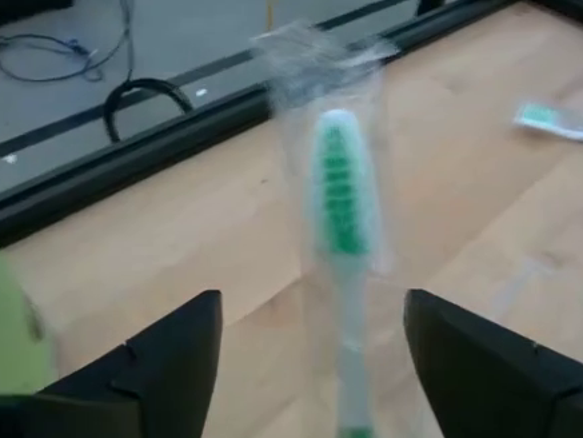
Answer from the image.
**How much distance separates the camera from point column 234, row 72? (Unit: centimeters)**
~182.6 centimeters

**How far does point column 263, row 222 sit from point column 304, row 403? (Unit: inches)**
~4.2 inches

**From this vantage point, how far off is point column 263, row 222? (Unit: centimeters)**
~25.7 centimeters

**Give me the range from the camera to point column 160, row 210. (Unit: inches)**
~10.0 inches

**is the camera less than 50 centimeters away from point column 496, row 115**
Yes

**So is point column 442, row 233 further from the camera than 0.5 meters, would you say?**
No

